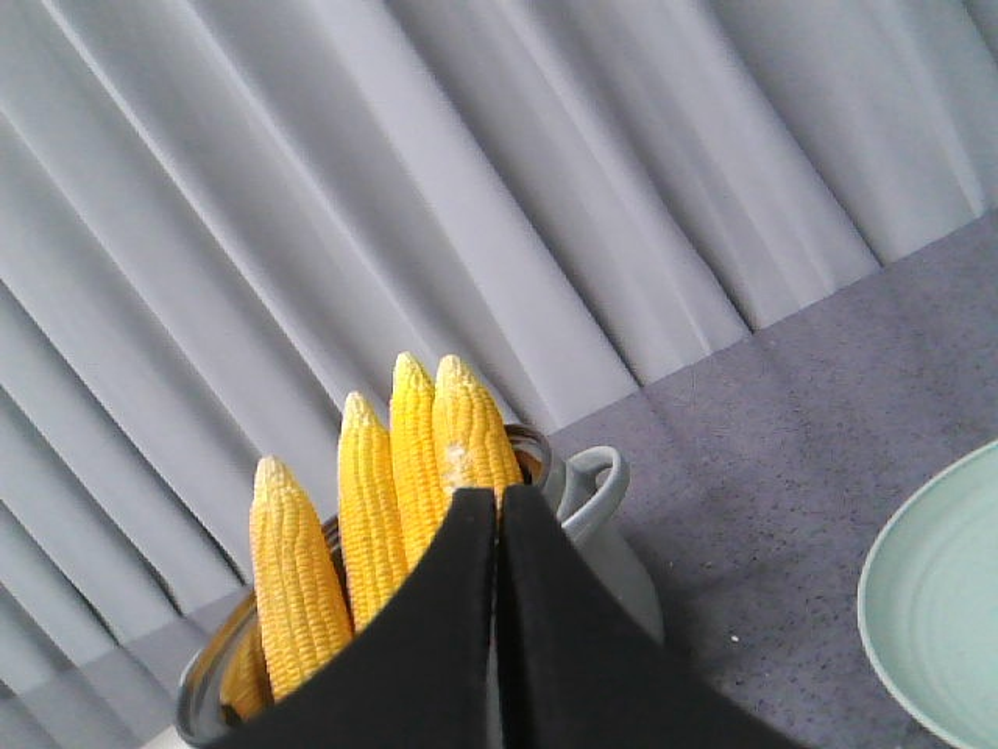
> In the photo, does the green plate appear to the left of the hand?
no
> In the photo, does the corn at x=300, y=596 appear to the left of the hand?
yes
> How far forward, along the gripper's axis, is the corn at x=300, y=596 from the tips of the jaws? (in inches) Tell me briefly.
Roughly 10.7 inches.
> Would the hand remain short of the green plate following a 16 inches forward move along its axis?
no
